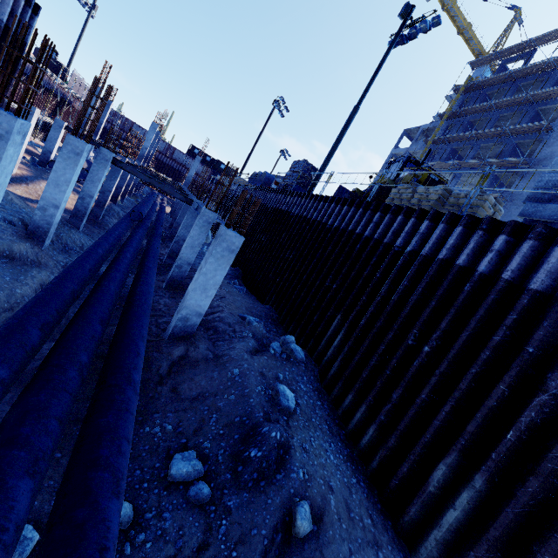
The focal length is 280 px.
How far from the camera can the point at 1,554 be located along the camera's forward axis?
2.33 meters

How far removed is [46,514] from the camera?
3.84 m

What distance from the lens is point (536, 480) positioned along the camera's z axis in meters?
4.14

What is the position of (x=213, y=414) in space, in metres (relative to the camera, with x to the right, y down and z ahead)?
(-1.43, 2.94, 6.04)

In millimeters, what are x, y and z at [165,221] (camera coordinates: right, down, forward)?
(-10954, -5498, 26859)

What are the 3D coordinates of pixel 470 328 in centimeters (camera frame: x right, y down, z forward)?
(391, 101, 570)

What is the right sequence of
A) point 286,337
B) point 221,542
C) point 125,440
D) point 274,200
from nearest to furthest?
point 125,440 → point 221,542 → point 286,337 → point 274,200

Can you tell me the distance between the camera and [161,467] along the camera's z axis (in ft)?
16.3

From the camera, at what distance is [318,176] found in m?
16.2

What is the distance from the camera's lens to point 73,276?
22.4ft

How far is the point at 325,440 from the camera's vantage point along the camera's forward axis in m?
6.40

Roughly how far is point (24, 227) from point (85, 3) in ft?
132

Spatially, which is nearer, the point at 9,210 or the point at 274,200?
the point at 9,210

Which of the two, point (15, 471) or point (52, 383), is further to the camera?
point (52, 383)

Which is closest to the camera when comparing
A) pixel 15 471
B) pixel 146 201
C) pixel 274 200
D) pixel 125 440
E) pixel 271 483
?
pixel 15 471

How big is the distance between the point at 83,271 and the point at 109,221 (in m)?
15.3

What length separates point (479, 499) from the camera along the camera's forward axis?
4633mm

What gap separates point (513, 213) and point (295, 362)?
32.7m

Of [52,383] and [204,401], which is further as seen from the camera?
[204,401]

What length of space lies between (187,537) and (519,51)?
181ft

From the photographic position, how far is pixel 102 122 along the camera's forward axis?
29141mm

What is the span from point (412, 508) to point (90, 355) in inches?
259

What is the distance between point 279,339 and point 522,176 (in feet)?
113
